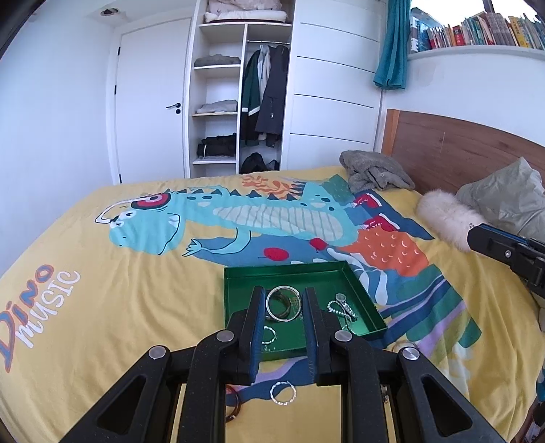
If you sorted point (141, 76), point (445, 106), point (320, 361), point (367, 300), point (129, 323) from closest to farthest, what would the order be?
point (320, 361) < point (129, 323) < point (367, 300) < point (445, 106) < point (141, 76)

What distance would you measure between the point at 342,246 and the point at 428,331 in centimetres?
34.7

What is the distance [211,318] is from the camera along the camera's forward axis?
1.294ft

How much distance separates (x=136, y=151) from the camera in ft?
6.528

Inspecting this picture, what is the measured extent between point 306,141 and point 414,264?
1.277m

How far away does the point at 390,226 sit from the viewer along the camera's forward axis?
0.664 m

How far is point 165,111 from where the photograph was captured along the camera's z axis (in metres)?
1.840

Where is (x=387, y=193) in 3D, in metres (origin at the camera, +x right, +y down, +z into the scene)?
(0.476, -0.120, 0.841)

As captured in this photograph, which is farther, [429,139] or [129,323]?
[429,139]

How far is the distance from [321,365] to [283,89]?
1.672 m

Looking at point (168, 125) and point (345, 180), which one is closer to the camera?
point (345, 180)

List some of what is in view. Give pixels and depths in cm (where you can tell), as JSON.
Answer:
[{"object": "amber bangle", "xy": [236, 408]}, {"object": "wardrobe", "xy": [242, 95], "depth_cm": 145.5}, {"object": "thin silver bangle", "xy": [283, 290]}, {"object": "twisted silver bracelet", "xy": [283, 393]}, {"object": "yellow dinosaur bedspread", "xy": [133, 295], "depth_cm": 41.4}, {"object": "small ring", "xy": [268, 337]}]

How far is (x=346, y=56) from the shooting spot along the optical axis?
125.0 cm

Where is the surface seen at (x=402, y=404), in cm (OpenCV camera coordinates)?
(3.9, 5.6, 4.2)

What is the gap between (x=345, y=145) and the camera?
1585 mm

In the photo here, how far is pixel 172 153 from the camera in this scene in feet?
6.723

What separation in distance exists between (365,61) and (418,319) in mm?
1724

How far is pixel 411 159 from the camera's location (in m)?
1.091
